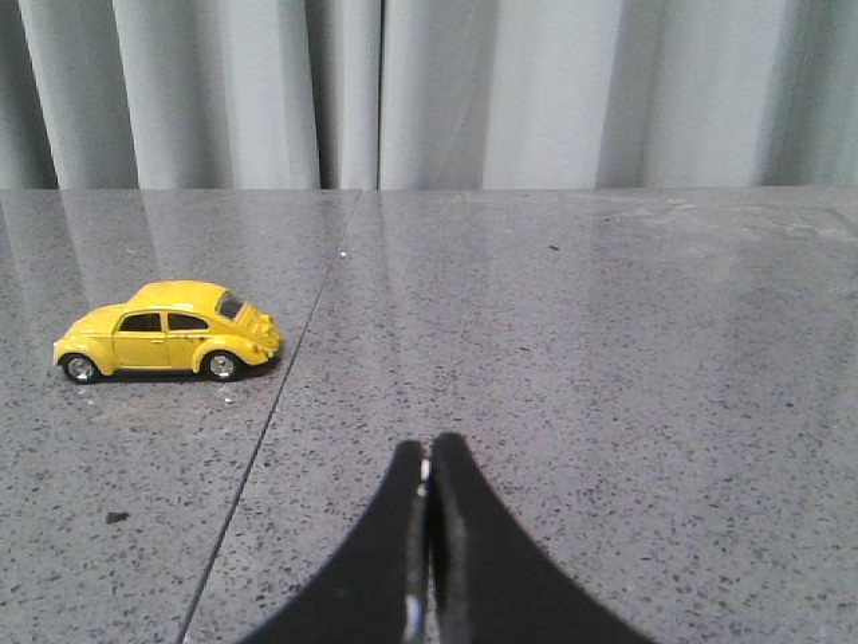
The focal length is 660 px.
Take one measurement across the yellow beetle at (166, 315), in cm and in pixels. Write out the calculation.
Actual size ≈ 4.8 cm
Endpoints: (166, 280), (168, 370)
Apparent size = √((168 - 166)² + (370 - 280)²) = 90 px
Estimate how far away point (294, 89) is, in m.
0.64
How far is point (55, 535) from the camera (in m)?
0.23
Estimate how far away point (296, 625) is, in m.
0.06
